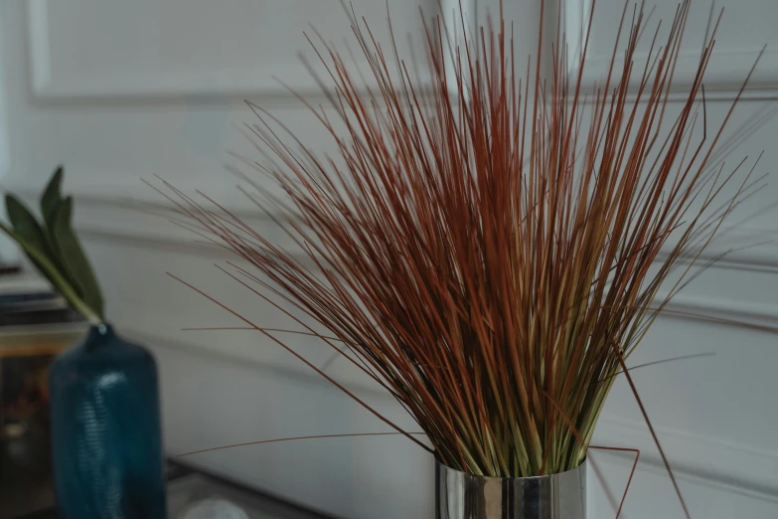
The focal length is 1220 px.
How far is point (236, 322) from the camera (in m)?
1.584
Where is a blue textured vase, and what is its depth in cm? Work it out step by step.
Location: (107, 430)
Edges: (97, 326), (113, 517)
Apparent size = sqrt((113 - 97)^2 + (517 - 326)^2) = 192 px
Physical size ≈ 21.5 cm
Depth = focal length * physical size / apparent size = 1220 * 21.5 / 192 = 136.6 cm
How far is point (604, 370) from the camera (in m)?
1.046
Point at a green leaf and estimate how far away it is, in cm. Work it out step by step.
Location: (76, 258)
Edges: (60, 204), (100, 317)
Apparent size = sqrt((100 - 60)^2 + (317 - 204)^2) = 120 px
Physical size ≈ 13.8 cm
Depth = focal length * physical size / apparent size = 1220 * 13.8 / 120 = 140.3 cm
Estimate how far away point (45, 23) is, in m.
1.832
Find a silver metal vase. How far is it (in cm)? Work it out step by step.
Location: (509, 495)
Edges: (435, 495), (584, 495)
Apparent size = 584 - 435 = 149 px
Physical size ≈ 12.6 cm
Depth = focal length * physical size / apparent size = 1220 * 12.6 / 149 = 103.2 cm
